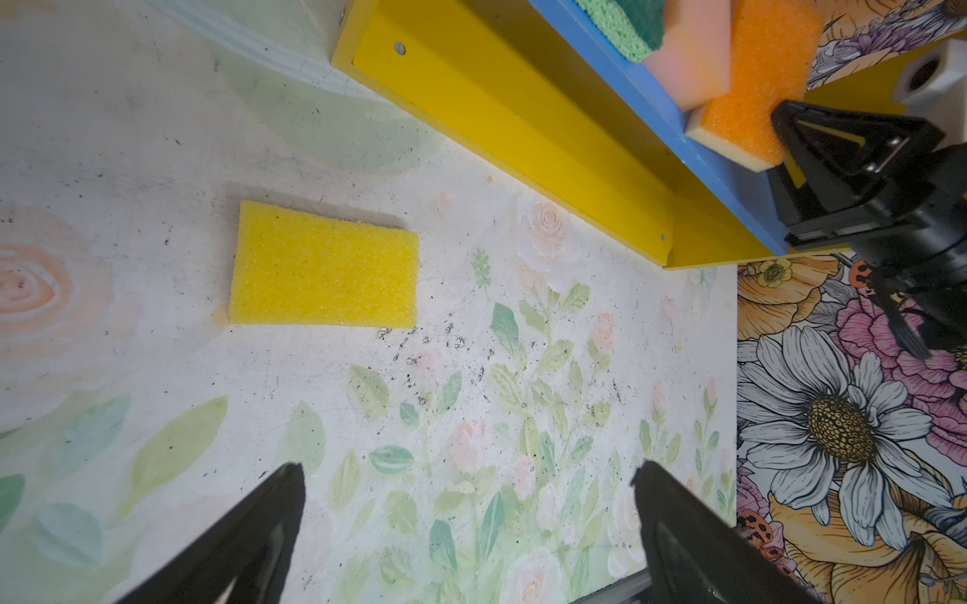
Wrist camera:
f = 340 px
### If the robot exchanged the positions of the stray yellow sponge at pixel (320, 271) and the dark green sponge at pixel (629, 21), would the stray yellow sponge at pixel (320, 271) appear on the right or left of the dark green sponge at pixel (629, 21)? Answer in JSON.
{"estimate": "right"}

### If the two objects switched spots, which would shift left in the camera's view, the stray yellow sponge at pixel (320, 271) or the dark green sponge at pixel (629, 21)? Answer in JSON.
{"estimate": "the dark green sponge"}

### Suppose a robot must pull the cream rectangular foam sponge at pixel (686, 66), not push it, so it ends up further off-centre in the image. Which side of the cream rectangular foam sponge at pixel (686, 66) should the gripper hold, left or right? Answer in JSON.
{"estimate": "right"}

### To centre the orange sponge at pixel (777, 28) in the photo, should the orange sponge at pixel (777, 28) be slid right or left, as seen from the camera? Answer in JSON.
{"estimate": "left"}

